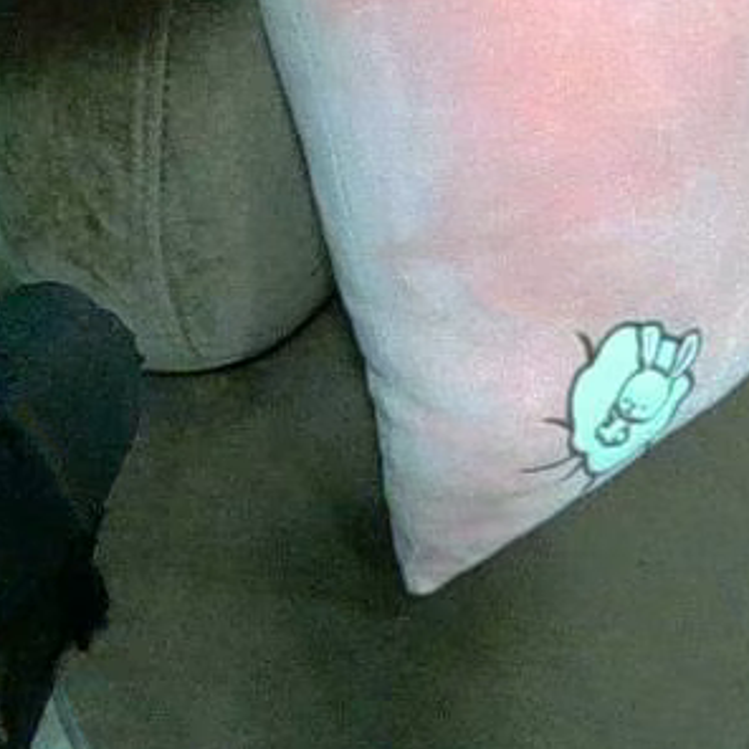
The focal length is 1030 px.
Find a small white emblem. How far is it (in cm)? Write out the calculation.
Pixel: (631, 398)
Opposite edges: (589, 476), (660, 324)
Apparent size = √((660 - 589)² + (476 - 324)²) = 168 px
Physical size ≈ 7.4 cm
Distance = focal length × physical size / apparent size = 1030 × 7.4 / 168 = 45.4 cm
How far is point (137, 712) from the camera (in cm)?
46.6
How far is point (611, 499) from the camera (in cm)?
50.1
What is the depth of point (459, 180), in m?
0.361
